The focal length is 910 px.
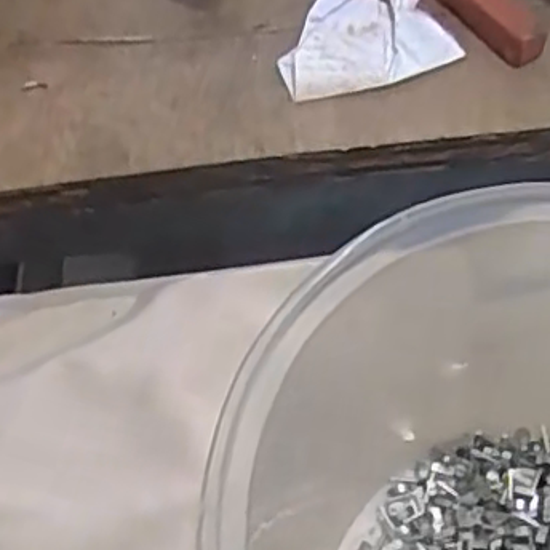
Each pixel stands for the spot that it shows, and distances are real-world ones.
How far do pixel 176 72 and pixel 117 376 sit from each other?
0.095 m

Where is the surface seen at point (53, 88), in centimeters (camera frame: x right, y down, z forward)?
(-6.6, -5.6, 27.4)

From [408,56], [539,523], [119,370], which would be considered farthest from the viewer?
[408,56]

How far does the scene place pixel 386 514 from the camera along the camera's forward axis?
9.07 inches

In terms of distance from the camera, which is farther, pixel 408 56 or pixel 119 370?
pixel 408 56

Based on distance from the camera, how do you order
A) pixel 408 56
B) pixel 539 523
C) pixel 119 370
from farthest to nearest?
pixel 408 56 > pixel 119 370 > pixel 539 523

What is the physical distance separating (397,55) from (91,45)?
0.314 ft

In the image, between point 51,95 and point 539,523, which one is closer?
point 539,523

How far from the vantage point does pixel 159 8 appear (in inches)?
11.58

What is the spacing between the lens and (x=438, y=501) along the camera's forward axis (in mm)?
230

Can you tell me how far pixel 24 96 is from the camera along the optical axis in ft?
0.897

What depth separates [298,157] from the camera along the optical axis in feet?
0.852

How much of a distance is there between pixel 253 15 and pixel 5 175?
0.307ft

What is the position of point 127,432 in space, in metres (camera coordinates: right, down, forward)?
(-0.037, 0.040, 0.237)

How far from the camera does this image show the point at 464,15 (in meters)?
0.283

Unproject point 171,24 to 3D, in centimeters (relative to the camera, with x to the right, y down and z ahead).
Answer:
(-3.3, -8.0, 28.9)

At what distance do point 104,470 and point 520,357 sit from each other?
0.113m

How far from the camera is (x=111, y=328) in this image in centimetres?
25.2

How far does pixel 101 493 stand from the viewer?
228 millimetres

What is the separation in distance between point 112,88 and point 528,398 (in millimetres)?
151

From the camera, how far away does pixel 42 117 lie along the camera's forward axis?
0.879ft

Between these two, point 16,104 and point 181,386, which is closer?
point 181,386

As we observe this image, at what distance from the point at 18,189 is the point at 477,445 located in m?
0.141
